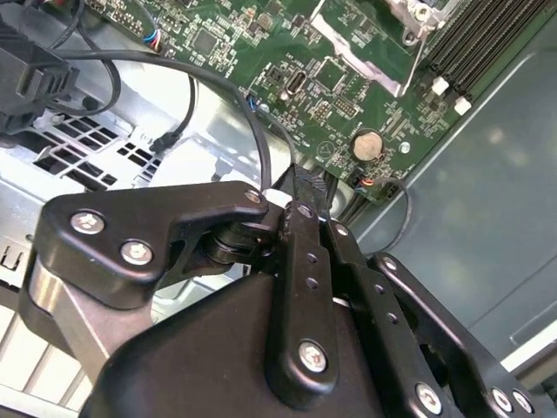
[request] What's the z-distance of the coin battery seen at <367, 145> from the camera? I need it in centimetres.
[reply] That's 23.4 centimetres.
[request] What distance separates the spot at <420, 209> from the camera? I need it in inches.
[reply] Close to 8.7 inches.
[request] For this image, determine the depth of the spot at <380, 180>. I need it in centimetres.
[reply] Estimated at 23.3 centimetres.
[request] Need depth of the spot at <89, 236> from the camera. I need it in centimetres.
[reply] It's roughly 6.8 centimetres from the lens.
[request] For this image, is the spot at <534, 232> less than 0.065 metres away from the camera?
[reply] Nope.
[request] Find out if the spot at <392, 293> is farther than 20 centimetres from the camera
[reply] Nope.
